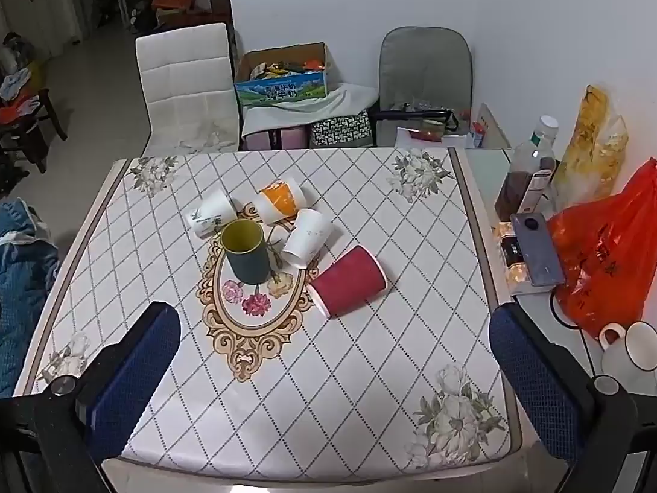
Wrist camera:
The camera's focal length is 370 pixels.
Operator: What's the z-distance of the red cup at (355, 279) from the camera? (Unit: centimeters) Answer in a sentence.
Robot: In camera coordinates, the red cup at (355, 279) has a depth of 56.0 centimetres.
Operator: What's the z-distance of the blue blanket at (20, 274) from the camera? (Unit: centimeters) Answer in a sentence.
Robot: In camera coordinates, the blue blanket at (20, 274) has a depth of 83.8 centimetres.
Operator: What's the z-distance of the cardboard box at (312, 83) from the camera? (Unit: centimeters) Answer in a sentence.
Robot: In camera coordinates, the cardboard box at (312, 83) has a depth of 130.5 centimetres.
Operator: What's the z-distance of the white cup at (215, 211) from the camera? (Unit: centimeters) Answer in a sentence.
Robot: In camera coordinates, the white cup at (215, 211) has a depth of 67.8 centimetres.
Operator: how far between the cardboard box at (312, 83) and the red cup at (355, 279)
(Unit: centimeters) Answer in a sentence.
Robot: The cardboard box at (312, 83) and the red cup at (355, 279) are 92.7 centimetres apart.
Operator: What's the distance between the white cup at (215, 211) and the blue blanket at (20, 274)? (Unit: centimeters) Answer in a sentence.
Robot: The distance of the white cup at (215, 211) from the blue blanket at (20, 274) is about 80.2 centimetres.
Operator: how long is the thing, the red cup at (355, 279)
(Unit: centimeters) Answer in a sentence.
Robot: The real-world length of the red cup at (355, 279) comes to approximately 11.5 centimetres.
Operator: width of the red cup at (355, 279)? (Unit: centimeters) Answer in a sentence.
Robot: Side to side, the width of the red cup at (355, 279) is about 8.0 centimetres.
